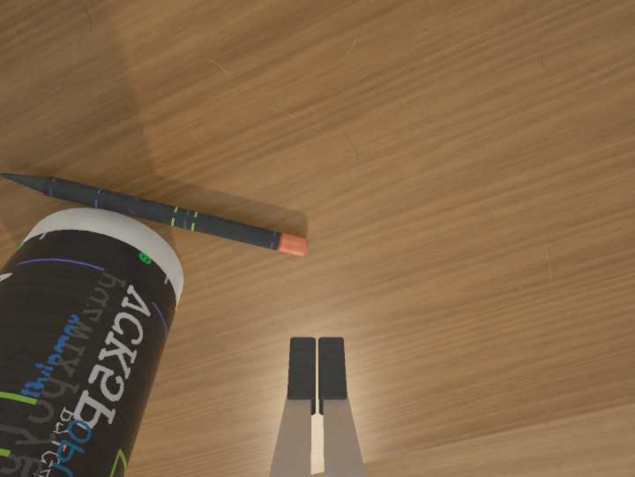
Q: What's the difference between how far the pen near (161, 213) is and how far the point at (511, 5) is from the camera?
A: Roughly 4.0 centimeters.
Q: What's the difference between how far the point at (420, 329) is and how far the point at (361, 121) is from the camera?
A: Roughly 7.1 centimeters.
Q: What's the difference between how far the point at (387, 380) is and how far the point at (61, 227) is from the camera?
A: Roughly 8.4 centimeters.
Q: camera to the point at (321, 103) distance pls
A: Roughly 17.1 centimeters.
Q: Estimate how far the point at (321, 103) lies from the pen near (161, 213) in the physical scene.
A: Roughly 7.7 centimeters.
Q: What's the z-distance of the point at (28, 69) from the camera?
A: Roughly 16.3 centimeters.
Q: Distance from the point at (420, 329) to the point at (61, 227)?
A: Roughly 17.2 centimeters.
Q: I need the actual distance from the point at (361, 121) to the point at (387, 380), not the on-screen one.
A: Roughly 15.9 centimeters.
